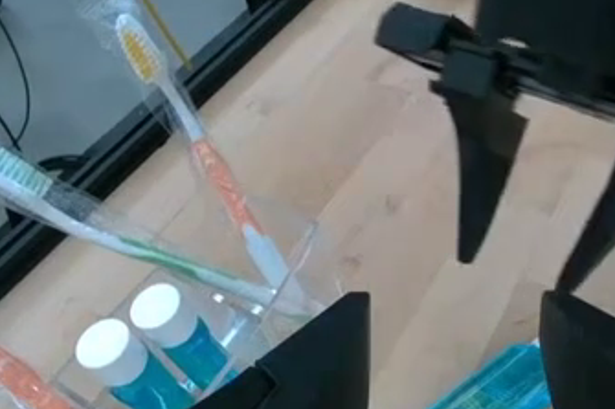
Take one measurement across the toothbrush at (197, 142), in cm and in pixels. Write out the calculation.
Real size ~ 14.9 cm
Opposite edges: (119, 17), (285, 281)
Apparent size = sqrt((285 - 119)**2 + (281 - 17)**2) = 312 px
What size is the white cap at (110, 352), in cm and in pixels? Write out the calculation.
Real size ~ 2.7 cm
Opposite edges: (88, 330), (135, 377)
Apparent size = sqrt((135 - 88)**2 + (377 - 330)**2) = 66 px
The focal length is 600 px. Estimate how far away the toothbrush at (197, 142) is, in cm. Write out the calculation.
Distance from the camera = focal length * real size / apparent size = 600 * 14.9 / 312 = 28.7 cm
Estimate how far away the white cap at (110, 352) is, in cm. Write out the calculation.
Distance from the camera = focal length * real size / apparent size = 600 * 2.7 / 66 = 24.5 cm
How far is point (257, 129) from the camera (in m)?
0.464
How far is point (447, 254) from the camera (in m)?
0.368
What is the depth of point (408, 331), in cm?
33.8
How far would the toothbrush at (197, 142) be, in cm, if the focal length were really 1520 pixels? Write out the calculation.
Distance from the camera = focal length * real size / apparent size = 1520 * 14.9 / 312 = 72.6 cm
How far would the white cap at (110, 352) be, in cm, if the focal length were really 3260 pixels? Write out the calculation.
Distance from the camera = focal length * real size / apparent size = 3260 * 2.7 / 66 = 133.4 cm
